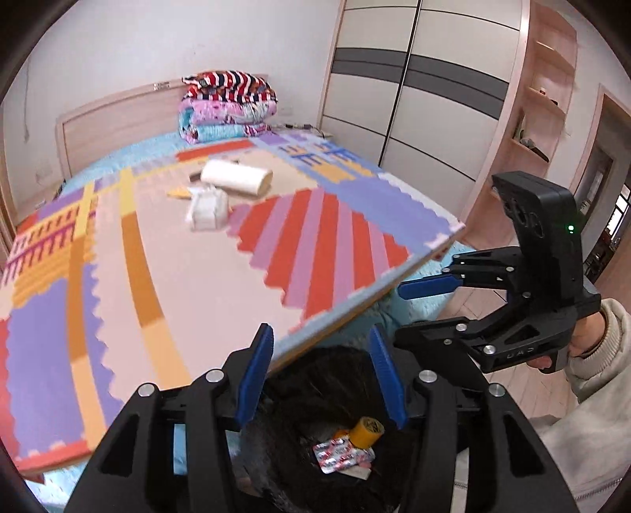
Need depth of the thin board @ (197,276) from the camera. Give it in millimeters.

211 millimeters

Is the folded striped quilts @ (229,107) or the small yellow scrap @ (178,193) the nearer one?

the small yellow scrap

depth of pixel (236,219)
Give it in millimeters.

283 millimeters

